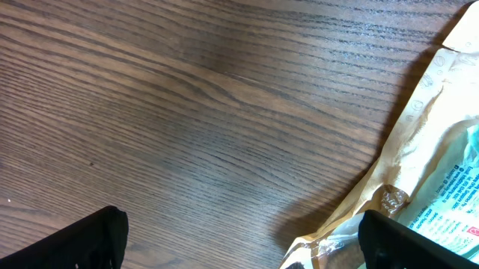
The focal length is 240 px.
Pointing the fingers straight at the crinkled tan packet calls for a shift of 4.5 inches right and 1.0 inches up.
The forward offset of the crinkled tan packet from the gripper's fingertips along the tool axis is 2.3 inches.
